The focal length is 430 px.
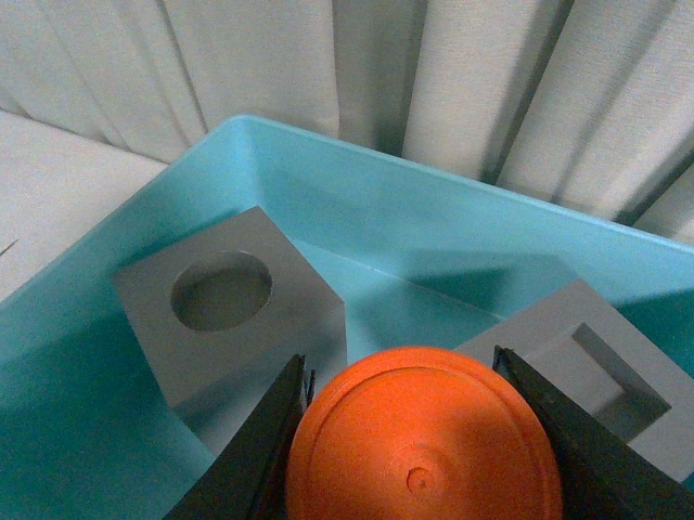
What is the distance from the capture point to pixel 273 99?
0.295 metres

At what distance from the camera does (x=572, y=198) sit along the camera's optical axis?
9.95 inches

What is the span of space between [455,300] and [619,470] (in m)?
0.262

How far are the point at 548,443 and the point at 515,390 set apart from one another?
0.033 ft

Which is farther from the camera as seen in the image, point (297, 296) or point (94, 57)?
point (94, 57)

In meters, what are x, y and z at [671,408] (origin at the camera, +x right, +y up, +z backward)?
(0.139, -0.062, -0.184)

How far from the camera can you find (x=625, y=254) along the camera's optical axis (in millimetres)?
237

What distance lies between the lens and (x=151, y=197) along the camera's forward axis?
0.254 metres

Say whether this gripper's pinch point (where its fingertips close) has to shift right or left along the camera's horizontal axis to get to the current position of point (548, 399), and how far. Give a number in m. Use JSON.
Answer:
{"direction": "right", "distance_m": 0.028}

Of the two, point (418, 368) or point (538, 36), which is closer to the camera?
point (418, 368)

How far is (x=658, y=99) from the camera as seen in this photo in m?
0.194

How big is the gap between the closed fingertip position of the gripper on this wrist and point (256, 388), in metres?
0.132

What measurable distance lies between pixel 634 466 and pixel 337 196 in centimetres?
26.3

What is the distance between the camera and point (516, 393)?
78 mm

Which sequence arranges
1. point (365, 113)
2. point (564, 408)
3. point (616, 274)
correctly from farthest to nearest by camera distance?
point (365, 113) > point (616, 274) > point (564, 408)

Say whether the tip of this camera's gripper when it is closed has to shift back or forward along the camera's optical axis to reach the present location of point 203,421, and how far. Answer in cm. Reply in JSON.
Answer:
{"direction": "forward", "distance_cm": 10.2}

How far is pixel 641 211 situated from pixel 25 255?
0.454m

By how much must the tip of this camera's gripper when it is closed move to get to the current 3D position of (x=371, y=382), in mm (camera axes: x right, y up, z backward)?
(-4, 1, 21)

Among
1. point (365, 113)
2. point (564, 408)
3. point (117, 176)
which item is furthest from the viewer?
point (117, 176)

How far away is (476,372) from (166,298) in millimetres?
185

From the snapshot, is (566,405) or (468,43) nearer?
(566,405)

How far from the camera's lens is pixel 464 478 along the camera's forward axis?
0.073m

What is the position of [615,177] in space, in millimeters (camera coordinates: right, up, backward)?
(146, 48, -233)

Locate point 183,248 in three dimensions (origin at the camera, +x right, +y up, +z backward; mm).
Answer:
(-95, 10, -248)

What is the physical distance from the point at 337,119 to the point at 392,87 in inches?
1.88

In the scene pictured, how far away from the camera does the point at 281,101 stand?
29.5 cm

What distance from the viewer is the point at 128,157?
1.419 feet
